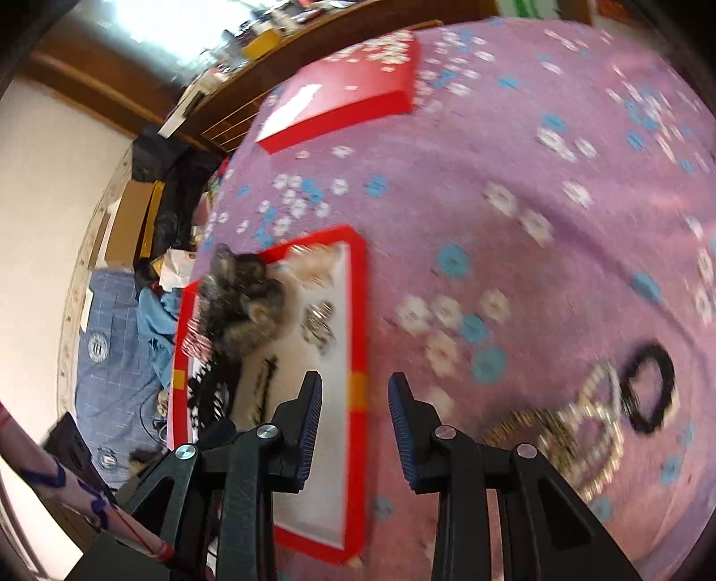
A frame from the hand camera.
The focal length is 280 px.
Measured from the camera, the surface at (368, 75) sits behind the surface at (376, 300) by five centimetres.
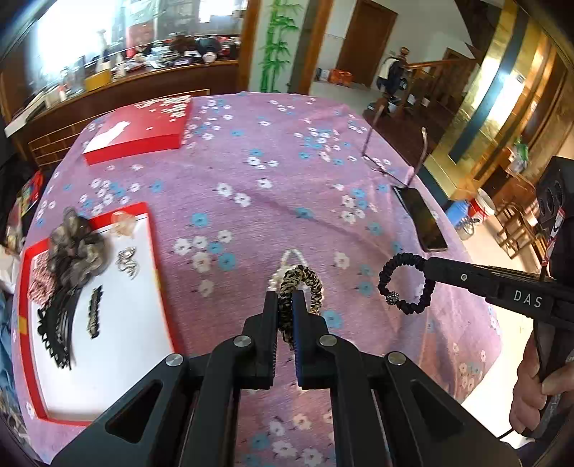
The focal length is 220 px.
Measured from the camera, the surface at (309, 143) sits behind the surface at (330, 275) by seventeen centimetres.
